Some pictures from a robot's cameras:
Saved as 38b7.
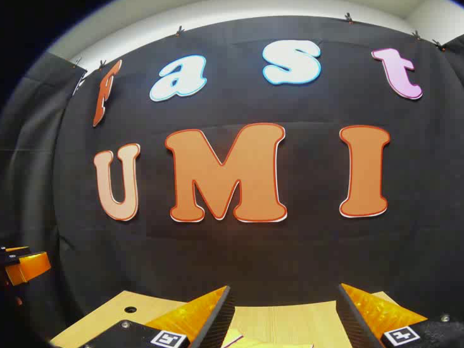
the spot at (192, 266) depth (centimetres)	64.5
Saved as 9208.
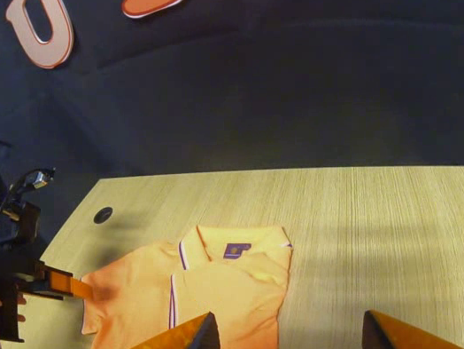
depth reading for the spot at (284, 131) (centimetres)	49.3
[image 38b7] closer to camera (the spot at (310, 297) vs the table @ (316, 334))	table @ (316, 334)
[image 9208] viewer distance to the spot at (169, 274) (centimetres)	42.0
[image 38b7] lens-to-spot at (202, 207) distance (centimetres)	65.0
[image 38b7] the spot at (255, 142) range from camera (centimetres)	62.5
